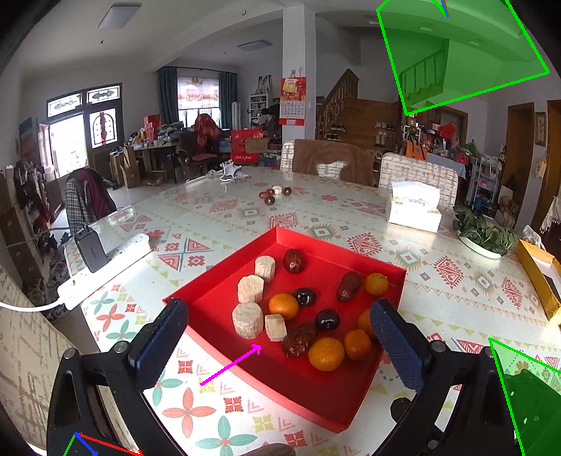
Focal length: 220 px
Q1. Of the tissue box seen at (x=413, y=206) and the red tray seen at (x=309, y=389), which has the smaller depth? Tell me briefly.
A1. Going with the red tray.

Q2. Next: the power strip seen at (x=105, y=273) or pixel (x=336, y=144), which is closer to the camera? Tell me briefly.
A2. It's the power strip seen at (x=105, y=273).

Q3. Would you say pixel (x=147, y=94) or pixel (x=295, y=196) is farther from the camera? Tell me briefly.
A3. Pixel (x=147, y=94) is further.

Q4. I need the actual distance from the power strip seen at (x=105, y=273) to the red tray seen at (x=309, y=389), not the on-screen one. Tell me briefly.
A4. Around 0.358 m, point to point.

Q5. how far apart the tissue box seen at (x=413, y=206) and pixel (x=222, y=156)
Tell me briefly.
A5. I'd say 3.659 m.

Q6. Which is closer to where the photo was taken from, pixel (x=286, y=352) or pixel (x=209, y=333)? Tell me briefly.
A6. Pixel (x=286, y=352) is in front.

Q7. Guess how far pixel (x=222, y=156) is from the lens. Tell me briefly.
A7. Estimated at 3.564 m.

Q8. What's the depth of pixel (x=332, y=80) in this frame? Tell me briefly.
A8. Around 4.128 m.

